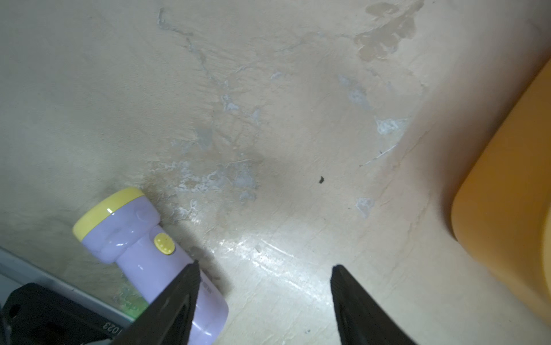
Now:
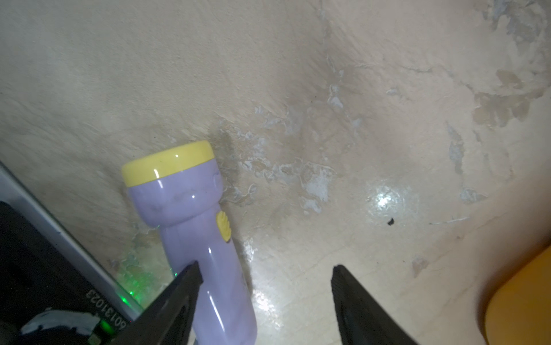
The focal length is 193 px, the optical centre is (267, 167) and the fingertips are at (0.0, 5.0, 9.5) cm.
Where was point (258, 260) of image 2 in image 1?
[220, 256]
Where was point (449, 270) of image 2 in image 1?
[398, 198]
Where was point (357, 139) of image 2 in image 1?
[262, 126]
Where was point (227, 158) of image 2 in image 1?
[165, 189]
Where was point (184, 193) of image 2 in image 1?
[111, 234]
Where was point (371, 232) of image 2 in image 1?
[307, 196]
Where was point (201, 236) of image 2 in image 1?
[144, 258]
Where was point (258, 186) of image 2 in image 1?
[197, 199]
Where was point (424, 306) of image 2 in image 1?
[387, 238]
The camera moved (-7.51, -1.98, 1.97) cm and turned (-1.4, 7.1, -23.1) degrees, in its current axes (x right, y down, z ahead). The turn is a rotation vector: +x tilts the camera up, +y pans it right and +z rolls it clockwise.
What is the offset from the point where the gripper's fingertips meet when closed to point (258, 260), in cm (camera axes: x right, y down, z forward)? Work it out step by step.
Same point in image 1: (220, 256)
Lens distortion: small
Corrected for the turn = (220, 256) rotated by (1.4, -7.1, 23.1) degrees = (163, 223)
Parallax in x = 163 − 258 = -95 px
Pixels from centre = 163 − 267 = -104 px
Depth = (focal length × move right − pixels from centre × move ahead) ÷ parallax = (193 × (-7.51) − (-104) × 1.97) ÷ (-95) = (-1449.43 − (-204.88)) ÷ (-95) = -1244.55 ÷ (-95) = 13.1 cm
Right of the camera ≈ -0.6 cm
Down from the camera ≈ 5.9 cm
From the fingertips = (right, down, depth) − fingertips = (-0.6, 5.9, 13.1) − (0.0, 5.0, 9.5) = (-0.6, 0.9, 3.6) cm
Is that point where the fingertips would close? no
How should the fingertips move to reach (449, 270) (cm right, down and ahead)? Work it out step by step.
Same point in image 1: (398, 198)
Lens distortion: small
Corrected for the turn = (398, 198) rotated by (1.4, -7.1, 23.1) degrees = (346, 232)
Parallax in x = 346 − 449 = -103 px
Pixels from centre = 346 − 267 = 79 px
Depth = (focal length × move right − pixels from centre × move ahead) ÷ parallax = (193 × (-7.51) − 79 × 1.97) ÷ (-103) = (-1449.43 − 155.63) ÷ (-103) = -1605.06 ÷ (-103) = 15.6 cm
Right of the camera ≈ 14.8 cm
Down from the camera ≈ 7.8 cm
From the fingertips = (right, down, depth) − fingertips = (14.8, 7.8, 15.6) − (0.0, 5.0, 9.5) = (14.8, 2.8, 6.1) cm
Is that point where the fingertips would close? no
